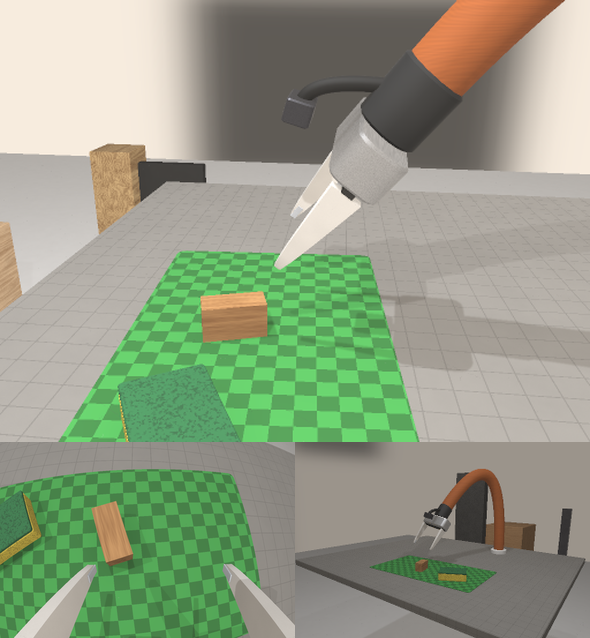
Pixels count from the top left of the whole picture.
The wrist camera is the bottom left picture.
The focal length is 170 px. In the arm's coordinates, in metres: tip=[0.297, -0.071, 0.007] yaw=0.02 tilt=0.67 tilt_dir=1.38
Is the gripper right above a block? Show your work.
Block: at (112, 534)
Spot straight below the gripper: (147, 575)
Gap right in the image ~ -0.043 m
Gap up in the image ~ 0.042 m
Image right, in the arm's axes = (cos(yaw), sin(yaw)) = (cos(0.02), sin(0.02)) = (1.000, 0.020)
Image up, in the arm's axes = (-sin(yaw), cos(yaw)) = (-0.020, 1.000)
Move = gap right * image right + gap up * image up = -0.043 * (1.000, 0.020) + 0.042 * (-0.020, 1.000) = (-0.044, 0.041) m
Target = tip + move = (0.297, -0.071) + (-0.044, 0.041) = (0.253, -0.030) m
Length of the move = sqrt((-0.044)**2 + 0.041**2) = 0.060 m
Lined up (within 0.02 m)? 0.060 >= 0.02, so no
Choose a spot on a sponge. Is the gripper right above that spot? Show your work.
Sponge: at (5, 531)
Spot straight below the gripper: (147, 575)
Gap right in the image ~ -0.194 m
Gap up in the image ~ 0.040 m
Image right, in the arm's axes = (cos(yaw), sin(yaw)) = (cos(0.02), sin(0.02)) = (1.000, 0.020)
Image up, in the arm's axes = (-sin(yaw), cos(yaw)) = (-0.020, 1.000)
Move = gap right * image right + gap up * image up = -0.194 * (1.000, 0.020) + 0.040 * (-0.020, 1.000) = (-0.195, 0.036) m
Target = tip + move = (0.297, -0.071) + (-0.195, 0.036) = (0.102, -0.035) m
Length of the move = sqrt((-0.195)**2 + 0.036**2) = 0.198 m
Lined up (within 0.02 m)? 0.198 >= 0.02, so no
